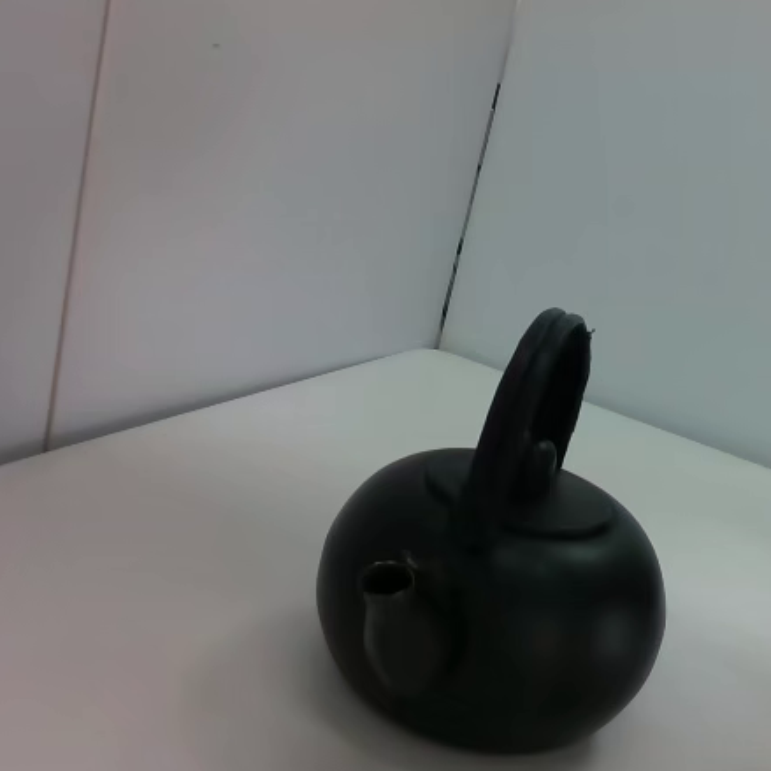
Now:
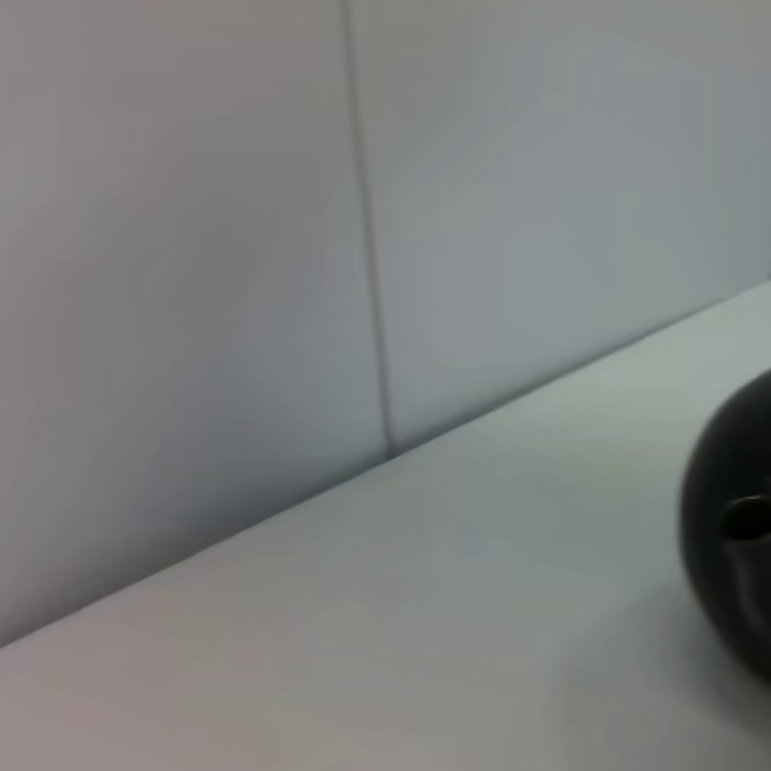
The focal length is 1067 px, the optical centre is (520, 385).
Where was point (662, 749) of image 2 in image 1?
[270, 746]
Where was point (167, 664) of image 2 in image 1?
out of view
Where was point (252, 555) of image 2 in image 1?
out of view
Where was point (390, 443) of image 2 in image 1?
[49, 435]
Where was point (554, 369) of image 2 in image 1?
[220, 392]
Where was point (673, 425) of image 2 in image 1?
[321, 467]
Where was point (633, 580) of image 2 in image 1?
[266, 602]
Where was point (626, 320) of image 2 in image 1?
[295, 359]
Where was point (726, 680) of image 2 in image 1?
[329, 696]
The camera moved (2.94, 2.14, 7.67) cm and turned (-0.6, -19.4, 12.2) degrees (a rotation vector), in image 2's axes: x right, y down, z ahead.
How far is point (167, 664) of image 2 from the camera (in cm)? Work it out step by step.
Match in image 1: out of view, so can't triangulate
Estimated depth ≈ 35.9 cm
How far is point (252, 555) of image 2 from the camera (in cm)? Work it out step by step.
Match in image 1: out of view, so can't triangulate
Estimated depth ≈ 42.9 cm
